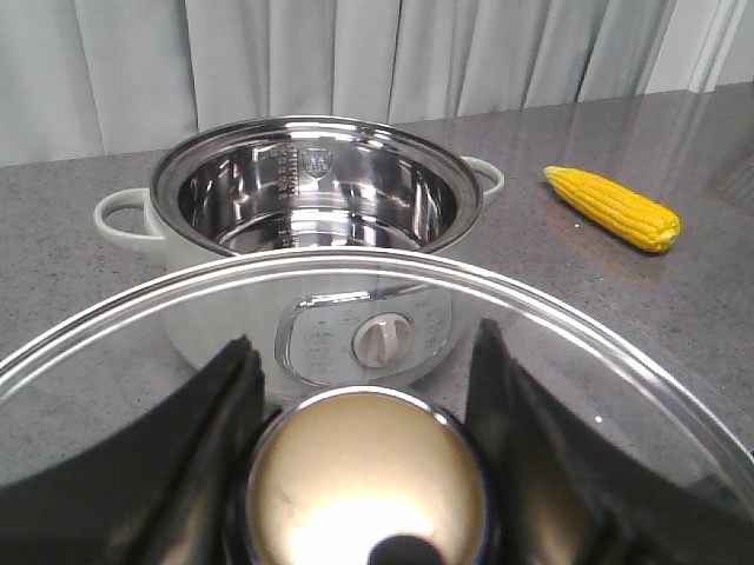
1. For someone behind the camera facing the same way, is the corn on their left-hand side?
No.
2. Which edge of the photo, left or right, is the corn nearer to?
Right.
